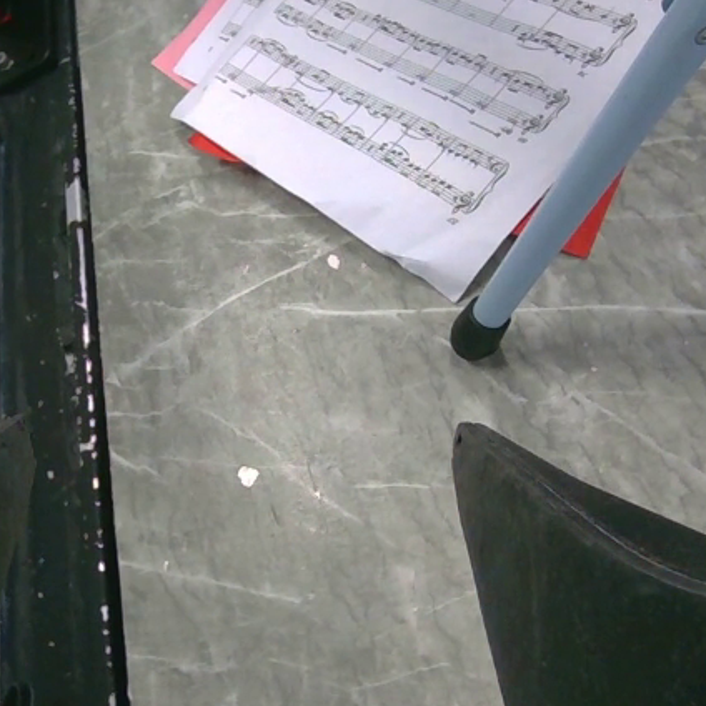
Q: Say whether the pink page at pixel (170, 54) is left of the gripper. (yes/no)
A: Yes
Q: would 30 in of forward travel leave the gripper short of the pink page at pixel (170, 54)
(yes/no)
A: No
